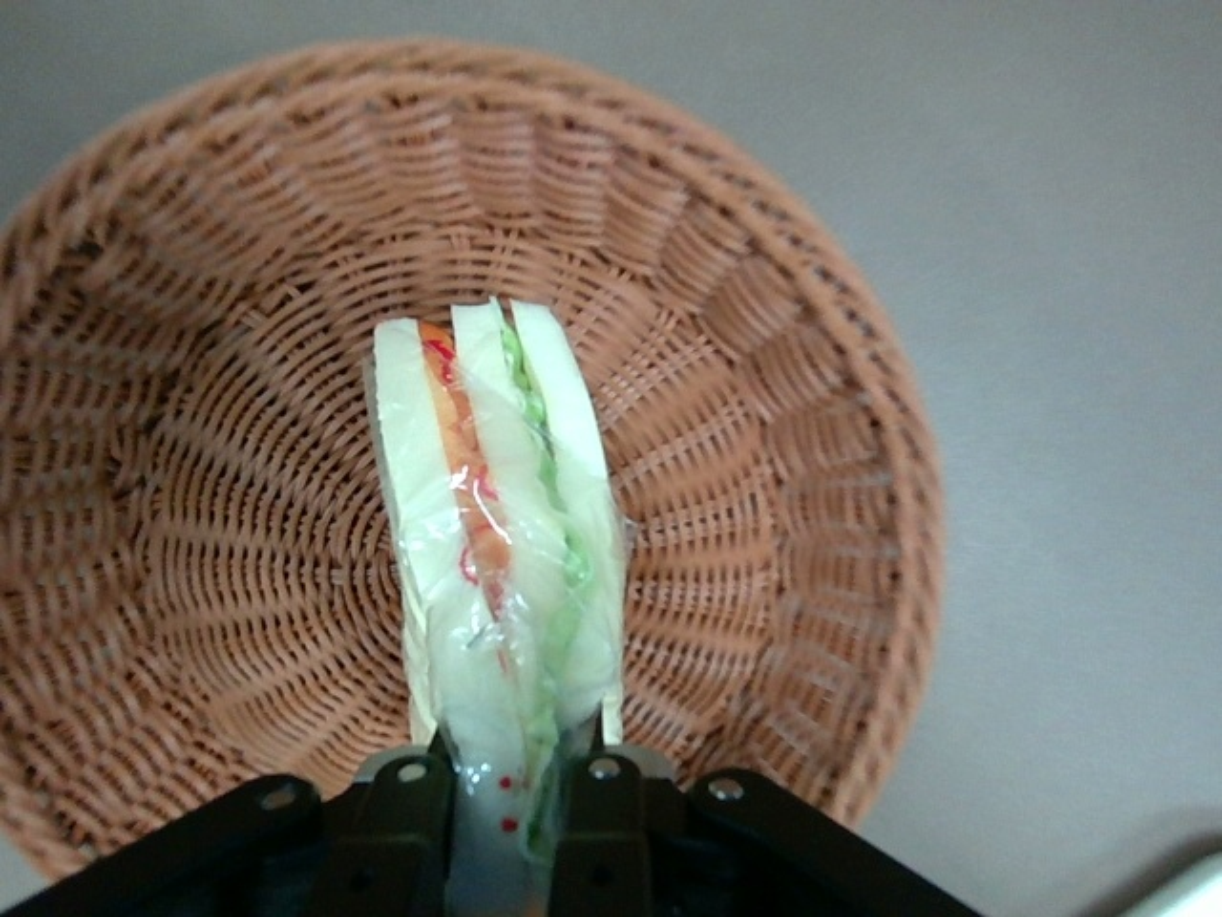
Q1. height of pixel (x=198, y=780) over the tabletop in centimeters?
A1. Its height is 2.7 cm.

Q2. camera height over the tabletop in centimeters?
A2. The camera is at 25.8 cm.

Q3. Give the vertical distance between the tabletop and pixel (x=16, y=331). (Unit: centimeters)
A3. It's 5.2 cm up.

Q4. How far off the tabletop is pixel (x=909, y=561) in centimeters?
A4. Its height is 5.5 cm.

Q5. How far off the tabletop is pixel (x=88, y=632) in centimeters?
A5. Its height is 2.9 cm.

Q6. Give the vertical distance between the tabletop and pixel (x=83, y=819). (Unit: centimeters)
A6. It's 5.0 cm up.

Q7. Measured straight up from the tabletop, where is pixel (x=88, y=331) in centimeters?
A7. Its height is 3.9 cm.

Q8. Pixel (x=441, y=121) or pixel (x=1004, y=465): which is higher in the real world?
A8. Pixel (x=441, y=121) is higher.

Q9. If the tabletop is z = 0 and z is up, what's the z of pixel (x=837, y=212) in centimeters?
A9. It's 0.0 cm up.

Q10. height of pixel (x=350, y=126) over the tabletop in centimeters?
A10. It's 4.7 cm up.

